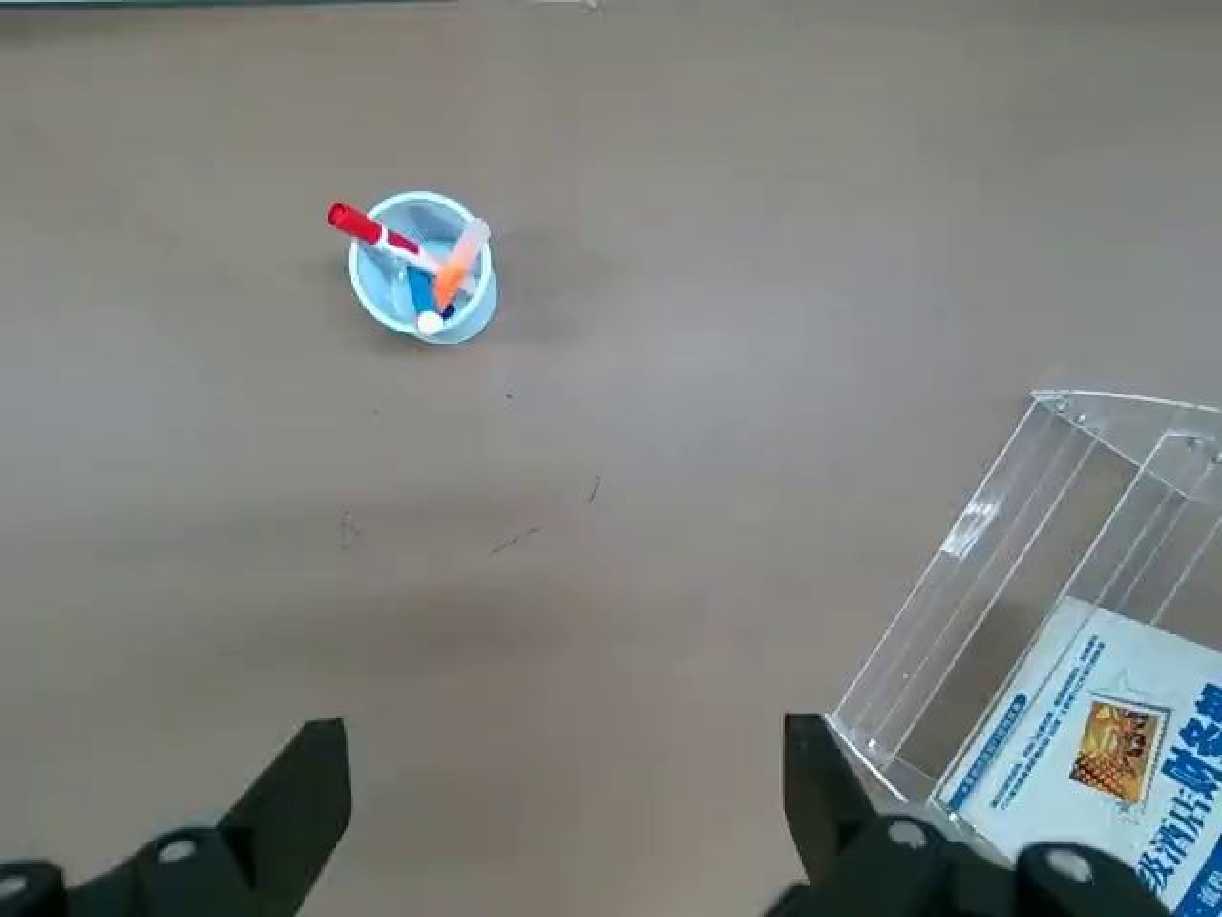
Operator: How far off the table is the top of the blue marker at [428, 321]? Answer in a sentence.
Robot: Measured up from the table, the highest point of the blue marker at [428, 321] is at 0.120 m.
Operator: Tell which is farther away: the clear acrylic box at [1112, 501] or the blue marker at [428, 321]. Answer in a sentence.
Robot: Between the blue marker at [428, 321] and the clear acrylic box at [1112, 501], the one that lies farther from the camera is the clear acrylic box.
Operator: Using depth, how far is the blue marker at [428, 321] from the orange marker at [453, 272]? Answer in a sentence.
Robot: The actual distance between the blue marker at [428, 321] and the orange marker at [453, 272] is close to 0.050 m.
